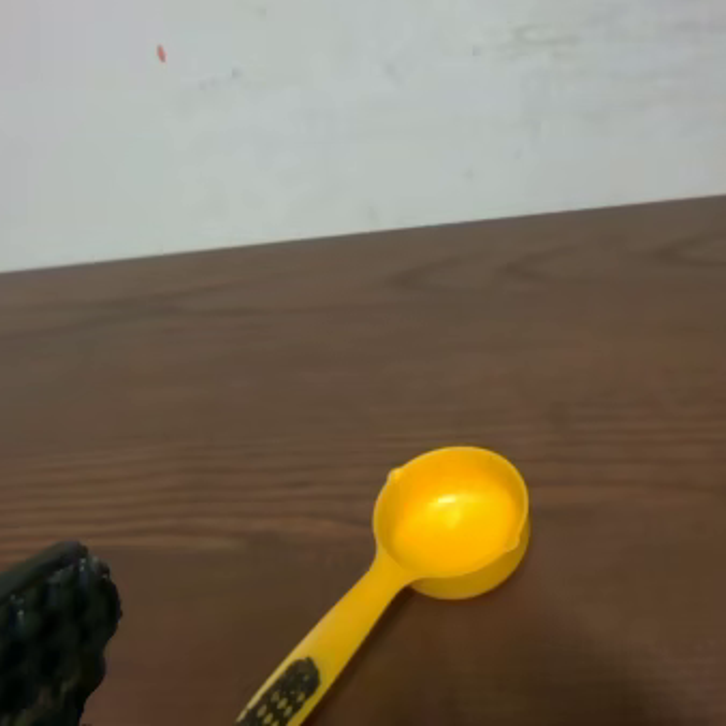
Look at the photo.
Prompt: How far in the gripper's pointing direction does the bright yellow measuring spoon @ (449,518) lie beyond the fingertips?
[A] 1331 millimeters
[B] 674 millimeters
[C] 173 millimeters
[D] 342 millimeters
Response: C

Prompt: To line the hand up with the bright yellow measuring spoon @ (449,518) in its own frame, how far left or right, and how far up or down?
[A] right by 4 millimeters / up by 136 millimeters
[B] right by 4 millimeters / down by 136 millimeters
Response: B

